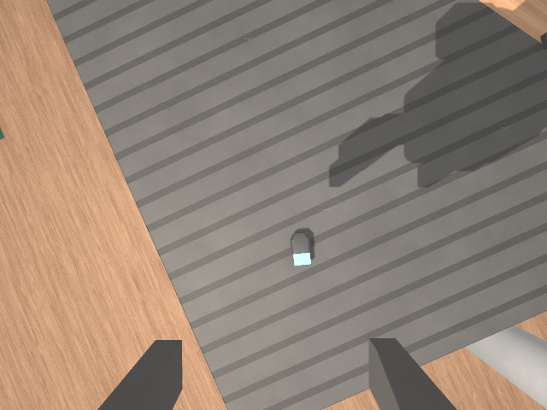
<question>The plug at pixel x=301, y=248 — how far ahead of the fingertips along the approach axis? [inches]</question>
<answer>Approximately 8 inches</answer>
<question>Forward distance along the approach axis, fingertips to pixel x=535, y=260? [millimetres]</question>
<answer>Approximately 214 millimetres</answer>
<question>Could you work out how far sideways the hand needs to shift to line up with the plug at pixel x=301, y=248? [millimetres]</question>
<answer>Right by 27 millimetres</answer>
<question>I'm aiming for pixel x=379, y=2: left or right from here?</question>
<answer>Right</answer>
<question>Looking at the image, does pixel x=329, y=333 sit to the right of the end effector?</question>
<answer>Yep</answer>
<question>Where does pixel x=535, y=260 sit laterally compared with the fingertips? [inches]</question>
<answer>Right by 11 inches</answer>
